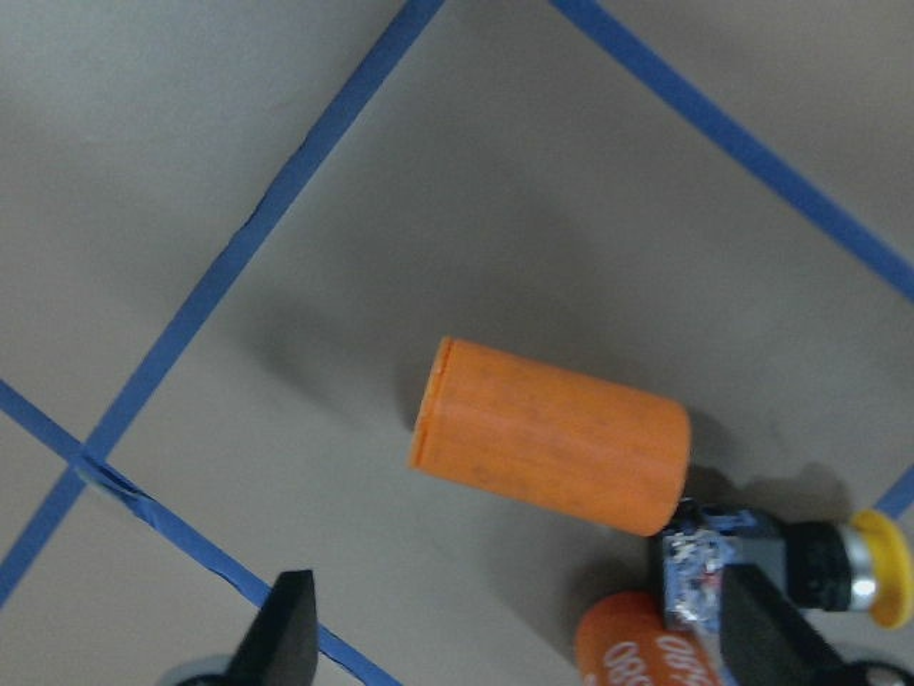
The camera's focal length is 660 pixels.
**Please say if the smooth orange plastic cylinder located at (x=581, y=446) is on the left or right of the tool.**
right

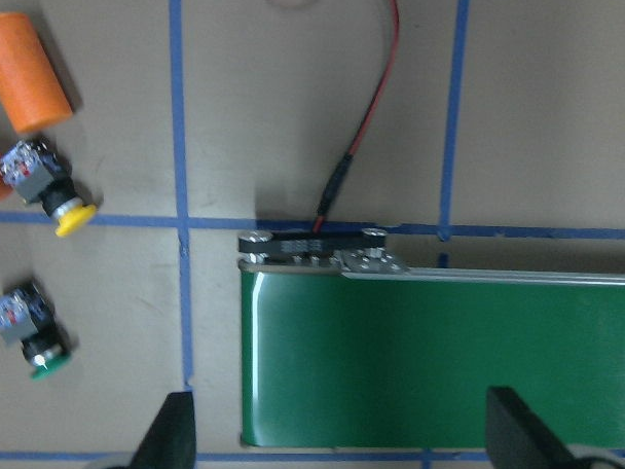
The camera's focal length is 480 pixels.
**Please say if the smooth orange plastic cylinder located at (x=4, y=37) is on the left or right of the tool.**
left

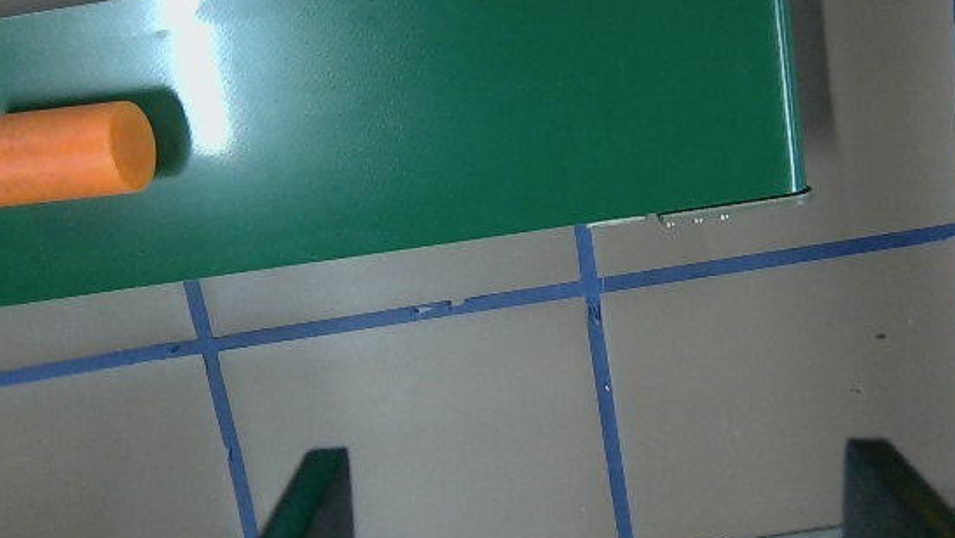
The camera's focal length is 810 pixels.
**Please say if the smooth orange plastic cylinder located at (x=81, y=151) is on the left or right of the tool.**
left

